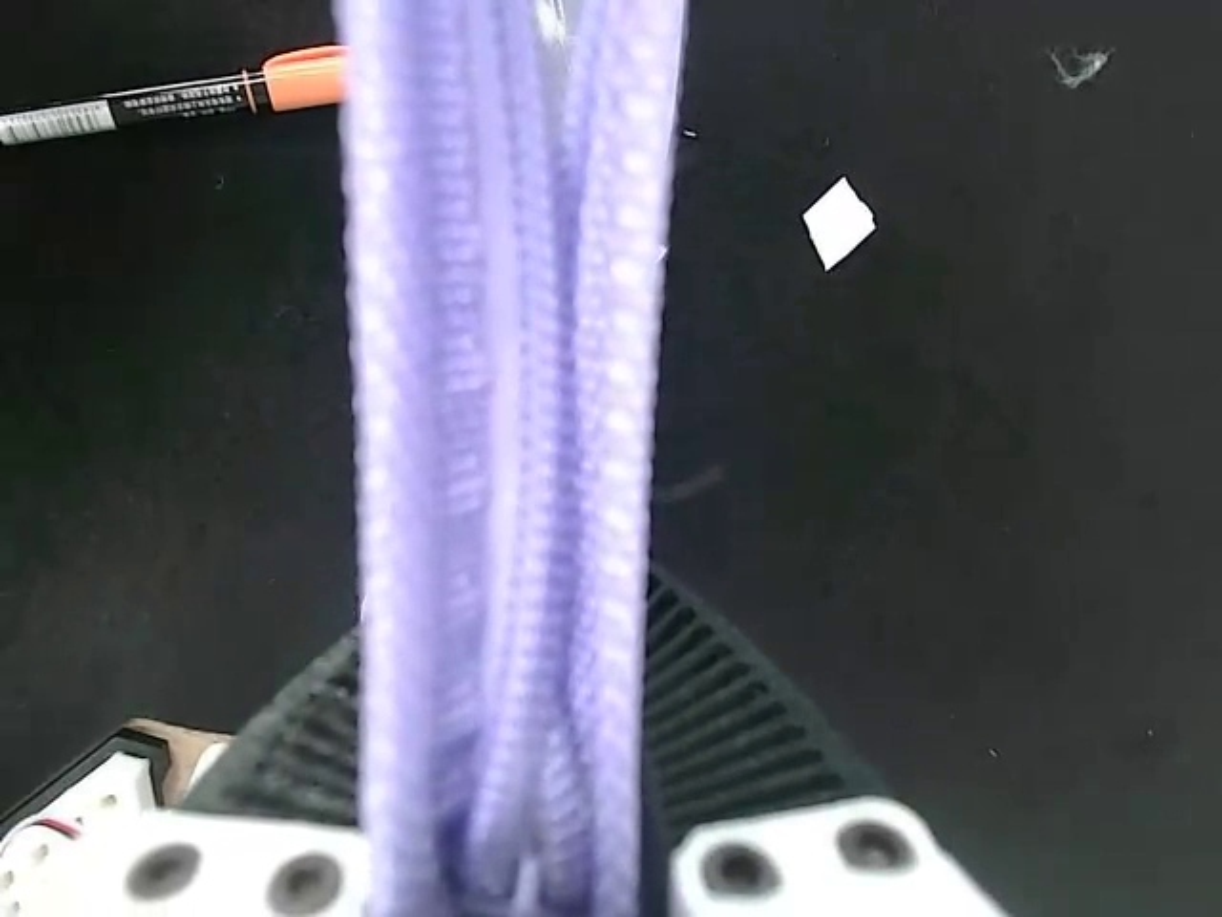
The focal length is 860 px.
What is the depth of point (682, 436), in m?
0.288
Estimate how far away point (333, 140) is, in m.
0.256
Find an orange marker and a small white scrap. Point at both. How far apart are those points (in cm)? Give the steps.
Orange marker: pixel (193, 92), depth ≈ 24.6 cm
Small white scrap: pixel (839, 218), depth ≈ 29.6 cm
Offset in the image plane ≈ 19.8 cm
Depth offset = 29.6 − 24.6 = 5.0 cm
Straight-line distance = √(offset in the image plane² + depth offset²) = √(19.8² + 5.0²) = 20.4 cm
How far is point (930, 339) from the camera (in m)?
0.308
